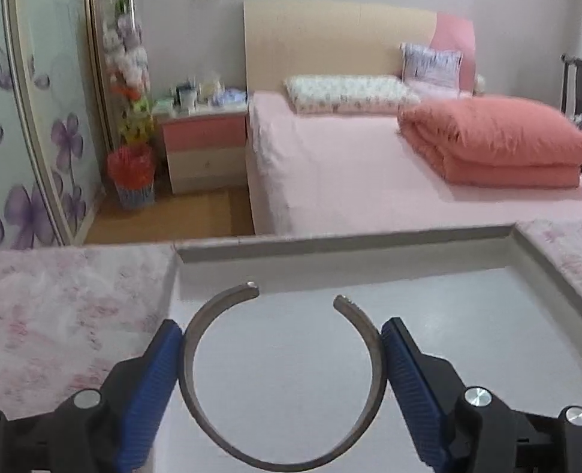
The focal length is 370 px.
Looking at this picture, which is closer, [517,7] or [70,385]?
[70,385]

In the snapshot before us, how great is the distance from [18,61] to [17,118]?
8.98 inches

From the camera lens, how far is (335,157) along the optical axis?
1.304m

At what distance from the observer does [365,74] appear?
80.72 inches

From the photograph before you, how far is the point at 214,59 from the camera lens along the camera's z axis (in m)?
1.947

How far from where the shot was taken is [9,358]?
0.222 meters

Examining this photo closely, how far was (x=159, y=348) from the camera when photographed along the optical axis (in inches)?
3.85

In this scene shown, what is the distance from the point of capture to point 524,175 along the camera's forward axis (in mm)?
1120

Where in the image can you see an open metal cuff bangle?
[285, 464]

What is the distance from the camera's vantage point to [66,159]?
4.914ft

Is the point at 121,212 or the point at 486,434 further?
the point at 121,212

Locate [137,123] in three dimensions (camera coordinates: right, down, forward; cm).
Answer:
(-85.0, -62.6, 185.4)

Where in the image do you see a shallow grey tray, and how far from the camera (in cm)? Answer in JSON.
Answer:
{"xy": [579, 318], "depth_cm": 23.2}

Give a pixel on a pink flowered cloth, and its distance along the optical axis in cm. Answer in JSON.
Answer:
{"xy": [3, 324], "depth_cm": 25.1}

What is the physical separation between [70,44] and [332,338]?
1957mm

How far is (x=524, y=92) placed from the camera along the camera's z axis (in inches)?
90.43

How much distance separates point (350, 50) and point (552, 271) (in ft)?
6.691

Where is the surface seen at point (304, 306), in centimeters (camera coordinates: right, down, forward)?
(1.1, 5.4, 28.5)

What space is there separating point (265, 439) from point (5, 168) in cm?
136.2

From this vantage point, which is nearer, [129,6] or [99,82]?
[129,6]
